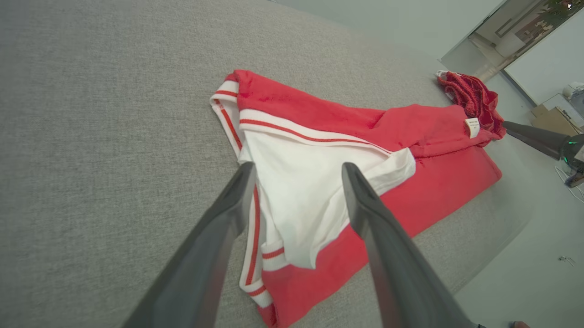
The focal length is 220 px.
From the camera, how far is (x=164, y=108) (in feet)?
0.562

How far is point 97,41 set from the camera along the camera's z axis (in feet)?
0.578

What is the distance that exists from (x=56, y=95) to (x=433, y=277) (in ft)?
0.745

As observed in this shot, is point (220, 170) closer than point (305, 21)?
Yes

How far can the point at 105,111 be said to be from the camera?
151 mm

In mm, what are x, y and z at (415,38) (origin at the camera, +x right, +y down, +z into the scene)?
(555, -533, 974)

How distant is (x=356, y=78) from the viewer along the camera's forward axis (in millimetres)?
318

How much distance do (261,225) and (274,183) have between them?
31mm

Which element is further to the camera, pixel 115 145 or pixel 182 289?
pixel 115 145

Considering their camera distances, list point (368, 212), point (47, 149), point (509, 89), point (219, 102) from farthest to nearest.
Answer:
point (509, 89) → point (219, 102) → point (47, 149) → point (368, 212)

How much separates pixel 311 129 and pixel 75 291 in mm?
187

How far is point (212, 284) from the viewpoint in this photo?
0.064 meters

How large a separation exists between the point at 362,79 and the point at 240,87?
0.212 metres

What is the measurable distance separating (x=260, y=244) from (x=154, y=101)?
0.135m

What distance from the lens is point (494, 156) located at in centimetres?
43.4

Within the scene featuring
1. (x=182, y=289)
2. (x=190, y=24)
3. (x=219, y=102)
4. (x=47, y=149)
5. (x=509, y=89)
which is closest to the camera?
(x=182, y=289)

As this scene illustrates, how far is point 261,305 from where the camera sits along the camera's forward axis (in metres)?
0.140

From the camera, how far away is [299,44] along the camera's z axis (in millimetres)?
303

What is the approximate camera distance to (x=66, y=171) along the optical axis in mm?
127

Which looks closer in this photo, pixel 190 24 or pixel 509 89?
pixel 190 24

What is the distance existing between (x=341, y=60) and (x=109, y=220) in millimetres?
326

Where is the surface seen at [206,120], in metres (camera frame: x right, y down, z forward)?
(-0.070, -0.031, 0.182)

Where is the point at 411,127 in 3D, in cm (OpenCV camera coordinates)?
(14.4, -3.6, 26.6)
